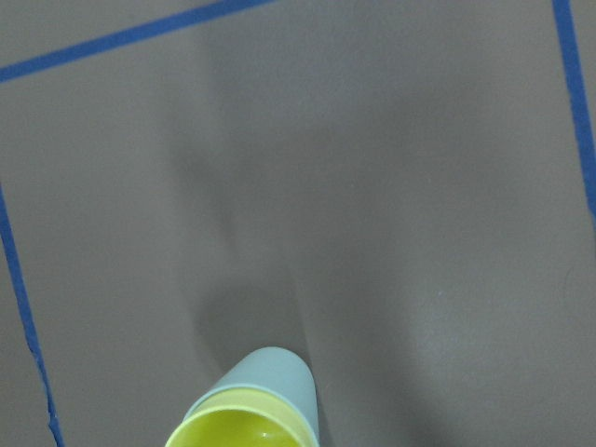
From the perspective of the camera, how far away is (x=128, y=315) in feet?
1.03

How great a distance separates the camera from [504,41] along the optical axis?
0.885ft

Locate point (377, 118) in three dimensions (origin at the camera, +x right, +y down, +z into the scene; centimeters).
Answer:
(5.2, -6.8, 28.3)

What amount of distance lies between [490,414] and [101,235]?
0.30 metres

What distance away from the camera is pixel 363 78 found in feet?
0.92

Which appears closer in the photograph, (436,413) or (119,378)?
(436,413)

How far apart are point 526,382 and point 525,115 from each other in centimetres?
17.6

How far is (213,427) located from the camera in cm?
23.5

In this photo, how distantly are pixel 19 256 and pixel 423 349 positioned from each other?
0.30m

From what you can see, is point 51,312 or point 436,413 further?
point 51,312

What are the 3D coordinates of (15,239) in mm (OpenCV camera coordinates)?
(-211, 13, 319)

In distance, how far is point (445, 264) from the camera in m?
0.28

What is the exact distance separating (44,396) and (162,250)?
15.0 centimetres

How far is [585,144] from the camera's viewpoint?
27.0 centimetres

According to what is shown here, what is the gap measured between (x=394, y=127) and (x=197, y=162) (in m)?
0.14

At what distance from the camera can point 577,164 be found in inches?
10.69

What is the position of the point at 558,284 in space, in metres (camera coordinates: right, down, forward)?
(0.169, 0.041, 0.279)

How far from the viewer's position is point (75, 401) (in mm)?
324

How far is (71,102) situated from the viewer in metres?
0.30

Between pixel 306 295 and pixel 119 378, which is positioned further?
pixel 119 378

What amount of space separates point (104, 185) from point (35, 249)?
7.3 centimetres
